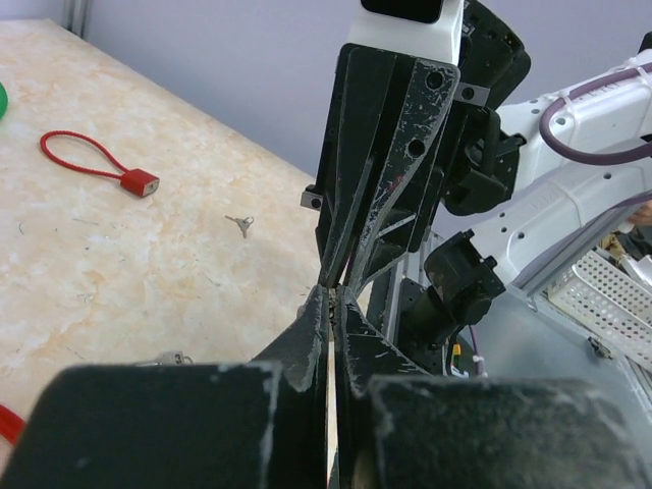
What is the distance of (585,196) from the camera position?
41.3cm

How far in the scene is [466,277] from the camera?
445 millimetres

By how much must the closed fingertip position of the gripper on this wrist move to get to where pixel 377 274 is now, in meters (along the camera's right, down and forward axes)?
(0.023, -0.004, 0.059)

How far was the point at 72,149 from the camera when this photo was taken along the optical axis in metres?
0.485

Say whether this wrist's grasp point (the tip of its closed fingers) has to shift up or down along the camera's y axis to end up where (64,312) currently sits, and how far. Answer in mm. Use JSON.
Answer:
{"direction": "down", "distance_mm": 38}

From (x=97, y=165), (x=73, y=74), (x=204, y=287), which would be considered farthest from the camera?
(x=73, y=74)

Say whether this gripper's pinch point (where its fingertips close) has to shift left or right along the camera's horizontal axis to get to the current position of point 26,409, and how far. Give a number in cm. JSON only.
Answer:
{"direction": "left", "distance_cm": 21.4}

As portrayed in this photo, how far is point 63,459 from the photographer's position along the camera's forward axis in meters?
0.030

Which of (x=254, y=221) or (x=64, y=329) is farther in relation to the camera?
(x=254, y=221)

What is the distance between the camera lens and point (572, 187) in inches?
16.45

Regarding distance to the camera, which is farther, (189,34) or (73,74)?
(189,34)

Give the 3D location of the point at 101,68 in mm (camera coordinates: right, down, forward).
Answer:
(-385, -295, 658)

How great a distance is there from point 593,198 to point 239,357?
15.65 inches

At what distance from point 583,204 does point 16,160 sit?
0.612m

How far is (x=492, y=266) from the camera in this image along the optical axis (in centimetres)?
44.0

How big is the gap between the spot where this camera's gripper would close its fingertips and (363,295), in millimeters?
411

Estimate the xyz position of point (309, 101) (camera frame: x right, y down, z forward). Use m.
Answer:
(-0.040, -0.260, 0.718)

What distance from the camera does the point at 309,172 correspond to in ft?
2.570

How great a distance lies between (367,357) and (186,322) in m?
0.344

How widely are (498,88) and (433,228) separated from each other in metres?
0.536

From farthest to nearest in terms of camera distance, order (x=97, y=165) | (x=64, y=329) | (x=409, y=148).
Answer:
1. (x=97, y=165)
2. (x=64, y=329)
3. (x=409, y=148)

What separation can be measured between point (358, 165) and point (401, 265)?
493 millimetres

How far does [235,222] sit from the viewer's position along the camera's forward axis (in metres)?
0.536

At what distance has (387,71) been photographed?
18.3 centimetres

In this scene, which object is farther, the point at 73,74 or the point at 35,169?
the point at 73,74

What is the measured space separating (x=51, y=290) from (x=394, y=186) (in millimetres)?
326

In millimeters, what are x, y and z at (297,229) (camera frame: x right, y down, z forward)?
(-49, -23, 593)
